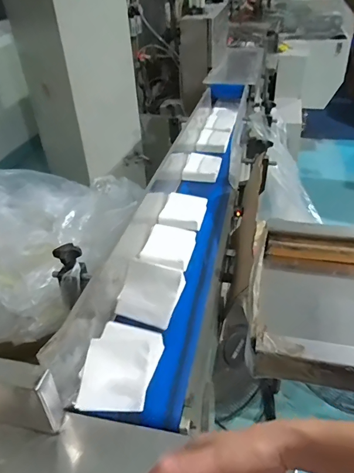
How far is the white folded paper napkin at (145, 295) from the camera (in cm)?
62.6
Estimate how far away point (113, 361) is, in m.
0.514
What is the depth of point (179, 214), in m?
0.870
